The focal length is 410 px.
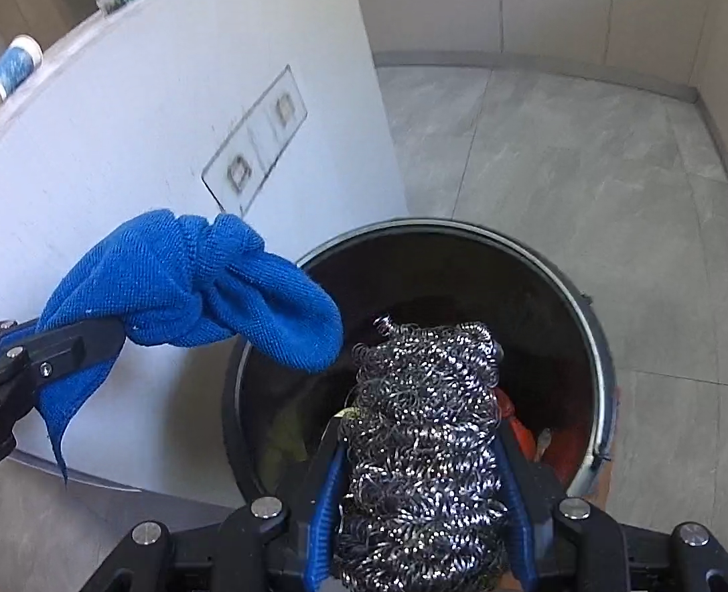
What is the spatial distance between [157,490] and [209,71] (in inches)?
14.46

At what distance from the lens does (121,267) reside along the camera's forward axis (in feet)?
0.42

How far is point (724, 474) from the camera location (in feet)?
1.92

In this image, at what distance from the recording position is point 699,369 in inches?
28.54

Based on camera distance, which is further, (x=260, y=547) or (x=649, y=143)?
(x=649, y=143)

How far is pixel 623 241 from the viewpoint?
95.4cm

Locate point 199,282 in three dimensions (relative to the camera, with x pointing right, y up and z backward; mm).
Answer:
(-63, 6, -149)

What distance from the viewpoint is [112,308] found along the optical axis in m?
0.13

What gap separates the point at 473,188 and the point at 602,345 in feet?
3.41

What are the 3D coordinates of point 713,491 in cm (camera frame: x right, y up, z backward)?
(75.4, -42.1, -57.7)

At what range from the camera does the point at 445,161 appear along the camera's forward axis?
125.2 cm

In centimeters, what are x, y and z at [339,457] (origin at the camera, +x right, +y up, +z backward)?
(-0.7, -3.9, -9.5)

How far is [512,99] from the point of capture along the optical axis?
4.483 ft

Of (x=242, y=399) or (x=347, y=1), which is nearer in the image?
(x=242, y=399)

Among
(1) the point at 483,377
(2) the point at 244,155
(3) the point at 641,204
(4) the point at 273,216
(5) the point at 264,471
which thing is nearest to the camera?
(1) the point at 483,377

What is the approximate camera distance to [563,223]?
1.03m

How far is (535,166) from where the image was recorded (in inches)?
45.60

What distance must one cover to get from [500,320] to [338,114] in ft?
1.27

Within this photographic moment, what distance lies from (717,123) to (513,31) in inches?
34.33

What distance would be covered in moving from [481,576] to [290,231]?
447 mm

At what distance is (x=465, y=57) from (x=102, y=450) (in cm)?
181.7

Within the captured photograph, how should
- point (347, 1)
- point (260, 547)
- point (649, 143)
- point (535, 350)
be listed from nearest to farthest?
point (260, 547)
point (535, 350)
point (347, 1)
point (649, 143)

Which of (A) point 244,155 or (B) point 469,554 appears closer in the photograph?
(B) point 469,554
